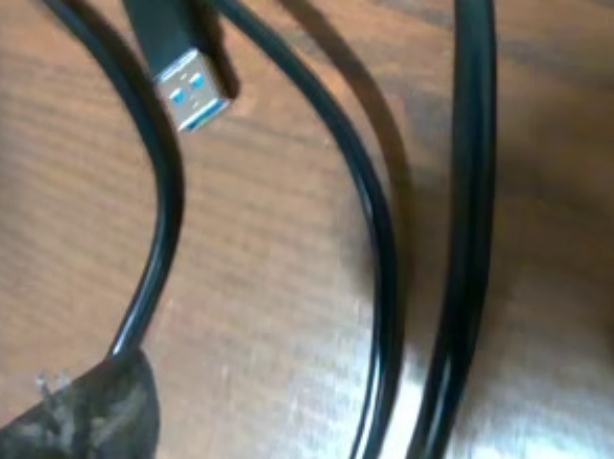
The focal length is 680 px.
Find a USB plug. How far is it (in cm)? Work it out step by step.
Location: (160, 3)
Opposite edges: (138, 43), (200, 19)
Span in the image = √((200 - 138)² + (43 - 19)²) = 66 px
Physical span ≈ 1.5 cm
Depth = focal length × physical span / span in the image = 680 × 1.5 / 66 = 15.5 cm
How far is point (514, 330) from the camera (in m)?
0.119
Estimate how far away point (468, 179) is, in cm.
12.3
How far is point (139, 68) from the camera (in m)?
0.158
